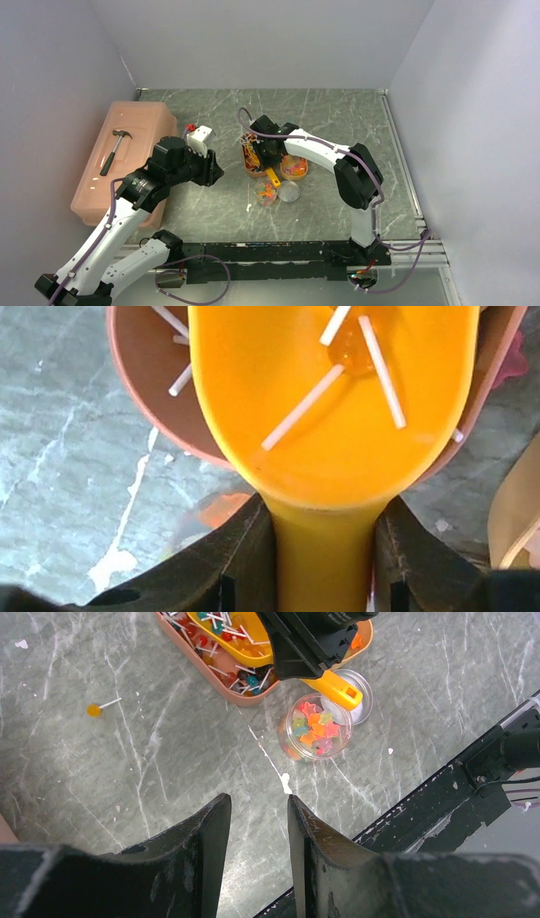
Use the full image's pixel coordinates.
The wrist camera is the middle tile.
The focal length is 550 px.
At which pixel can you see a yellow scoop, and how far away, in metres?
(312,381), 0.126 metres

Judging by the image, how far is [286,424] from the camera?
0.125 meters

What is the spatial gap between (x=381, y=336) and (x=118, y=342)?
71mm

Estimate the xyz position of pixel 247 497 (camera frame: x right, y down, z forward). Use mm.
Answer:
(-8, 15, 224)

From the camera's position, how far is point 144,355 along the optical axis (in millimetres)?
159

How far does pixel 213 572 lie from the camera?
0.090 metres

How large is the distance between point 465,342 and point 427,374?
1.3 centimetres

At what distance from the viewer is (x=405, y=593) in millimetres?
74

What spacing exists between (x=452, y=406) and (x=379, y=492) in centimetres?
2.4

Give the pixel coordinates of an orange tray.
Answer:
(139, 319)

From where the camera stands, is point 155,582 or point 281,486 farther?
point 281,486

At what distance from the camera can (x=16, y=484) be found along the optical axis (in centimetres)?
25.3

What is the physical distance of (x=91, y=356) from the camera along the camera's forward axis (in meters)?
0.210

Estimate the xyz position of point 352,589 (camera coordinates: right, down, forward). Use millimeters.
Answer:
(20, 30, 127)

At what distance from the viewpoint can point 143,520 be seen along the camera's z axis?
24.6 cm

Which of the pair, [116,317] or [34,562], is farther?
[34,562]

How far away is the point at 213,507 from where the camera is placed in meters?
0.232

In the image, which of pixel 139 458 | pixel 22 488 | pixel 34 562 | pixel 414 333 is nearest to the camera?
pixel 414 333

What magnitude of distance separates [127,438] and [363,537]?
13.2 cm
